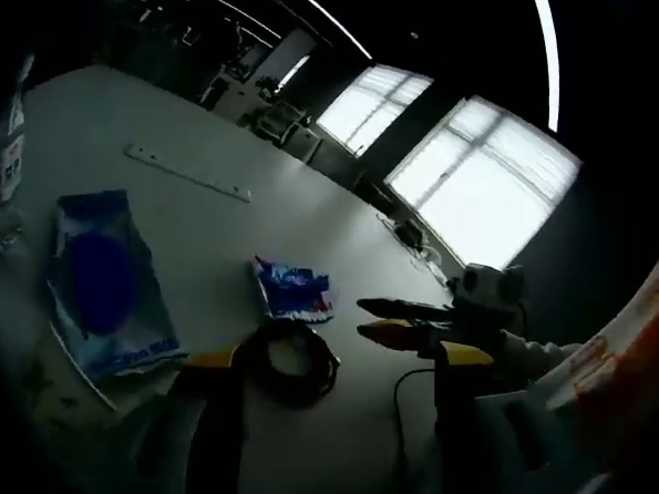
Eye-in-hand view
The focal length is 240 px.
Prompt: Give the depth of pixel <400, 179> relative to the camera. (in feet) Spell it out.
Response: nine feet

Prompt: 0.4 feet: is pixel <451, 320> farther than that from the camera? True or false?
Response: true

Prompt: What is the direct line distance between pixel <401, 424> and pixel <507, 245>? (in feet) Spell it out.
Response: seven feet

